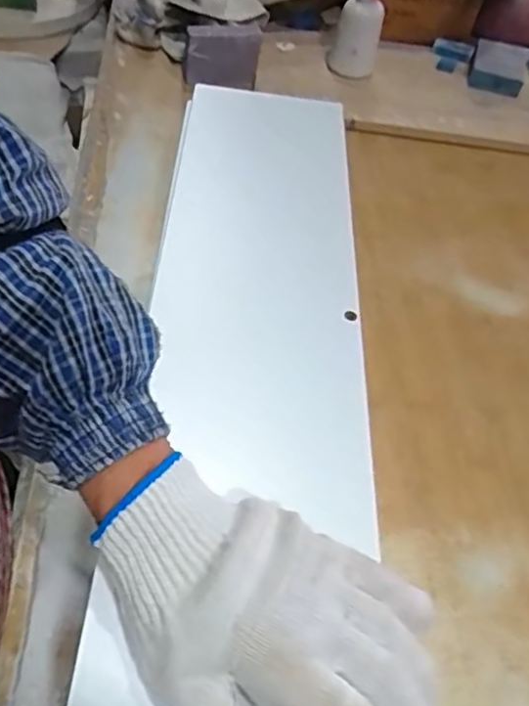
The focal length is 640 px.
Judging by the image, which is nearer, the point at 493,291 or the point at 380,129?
the point at 493,291

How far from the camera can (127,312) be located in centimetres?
30.2

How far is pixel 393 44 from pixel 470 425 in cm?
67.5

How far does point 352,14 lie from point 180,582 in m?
0.814

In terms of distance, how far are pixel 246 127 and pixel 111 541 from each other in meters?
0.448

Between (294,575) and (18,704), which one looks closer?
(294,575)

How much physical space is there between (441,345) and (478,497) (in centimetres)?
15.2

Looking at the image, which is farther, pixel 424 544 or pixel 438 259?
pixel 438 259

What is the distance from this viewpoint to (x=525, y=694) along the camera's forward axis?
1.452 ft

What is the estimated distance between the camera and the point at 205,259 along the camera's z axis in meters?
0.649

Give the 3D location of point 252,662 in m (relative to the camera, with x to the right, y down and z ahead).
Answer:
(-0.005, 0.123, 0.261)

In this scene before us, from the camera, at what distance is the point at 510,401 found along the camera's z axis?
0.587 metres

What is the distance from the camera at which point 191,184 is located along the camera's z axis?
0.643m

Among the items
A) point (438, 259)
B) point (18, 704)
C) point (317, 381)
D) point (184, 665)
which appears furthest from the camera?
point (438, 259)

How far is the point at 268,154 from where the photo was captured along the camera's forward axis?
2.007 feet

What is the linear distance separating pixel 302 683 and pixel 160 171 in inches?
22.71

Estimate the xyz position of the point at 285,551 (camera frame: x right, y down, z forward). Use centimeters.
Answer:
(0.8, 8.6, 28.3)

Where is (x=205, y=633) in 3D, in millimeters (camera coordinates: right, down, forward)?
(-24, 111, 258)

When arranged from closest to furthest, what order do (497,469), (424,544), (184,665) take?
(184,665)
(424,544)
(497,469)

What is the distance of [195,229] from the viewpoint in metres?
0.645

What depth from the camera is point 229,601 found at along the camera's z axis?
262 millimetres

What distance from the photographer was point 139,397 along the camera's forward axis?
0.992 ft

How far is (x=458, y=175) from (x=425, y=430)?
381 millimetres
